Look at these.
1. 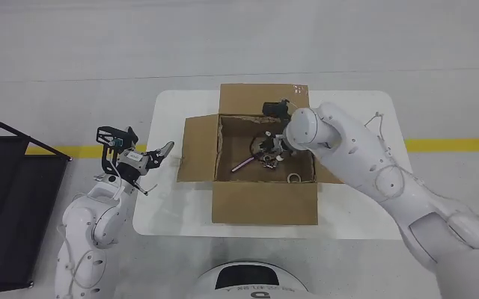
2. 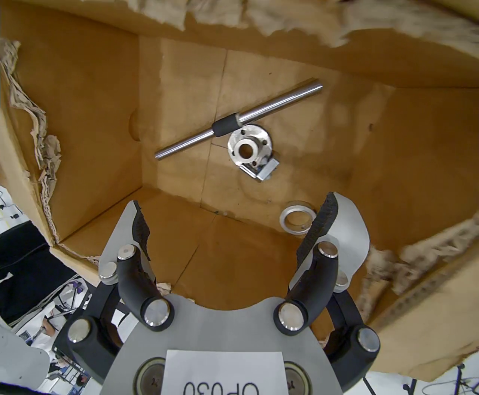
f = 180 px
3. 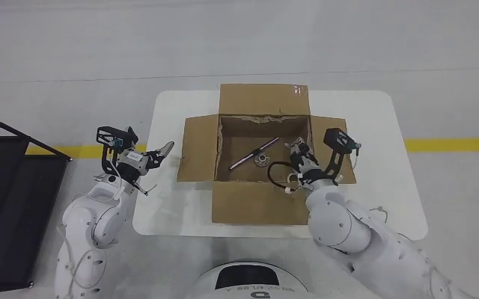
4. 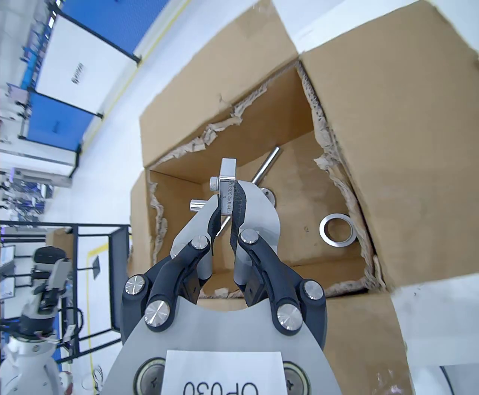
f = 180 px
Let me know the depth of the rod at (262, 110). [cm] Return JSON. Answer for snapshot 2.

{"estimate_cm": 20.5}

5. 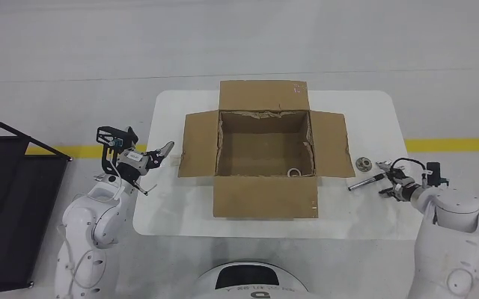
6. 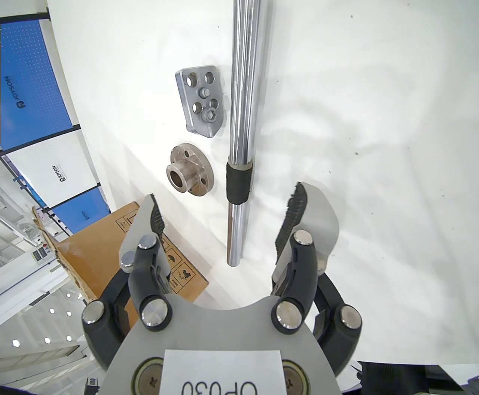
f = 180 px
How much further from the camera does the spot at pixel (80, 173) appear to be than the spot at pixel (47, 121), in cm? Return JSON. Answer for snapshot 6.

{"estimate_cm": 86.3}

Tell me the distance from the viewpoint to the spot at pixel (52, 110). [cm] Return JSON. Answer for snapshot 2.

{"estimate_cm": 15.7}

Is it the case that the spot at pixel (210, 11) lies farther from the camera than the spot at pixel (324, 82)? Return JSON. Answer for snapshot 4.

{"estimate": true}

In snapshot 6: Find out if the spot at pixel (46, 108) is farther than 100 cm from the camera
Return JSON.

{"estimate": true}

